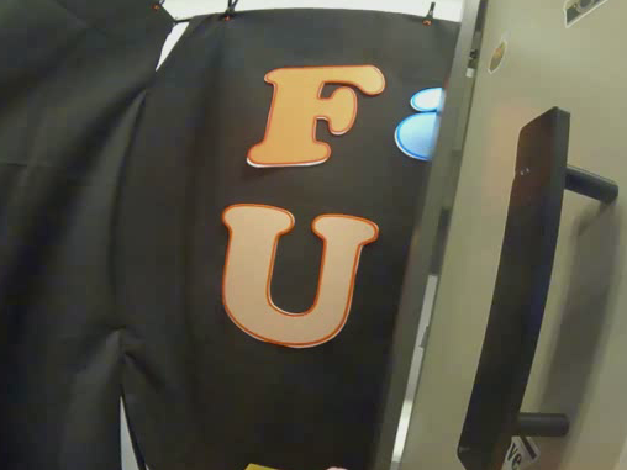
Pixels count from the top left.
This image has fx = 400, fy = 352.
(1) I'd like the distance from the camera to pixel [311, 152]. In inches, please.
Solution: Its depth is about 33.4 in.
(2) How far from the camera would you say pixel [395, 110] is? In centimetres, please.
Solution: Depth: 84.6 cm.
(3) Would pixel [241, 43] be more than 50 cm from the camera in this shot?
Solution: yes
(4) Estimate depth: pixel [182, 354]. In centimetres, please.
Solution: Roughly 80.2 cm from the viewpoint.
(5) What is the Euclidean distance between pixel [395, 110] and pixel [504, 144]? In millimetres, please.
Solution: Looks like 658 mm.
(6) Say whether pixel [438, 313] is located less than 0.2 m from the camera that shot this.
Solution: no
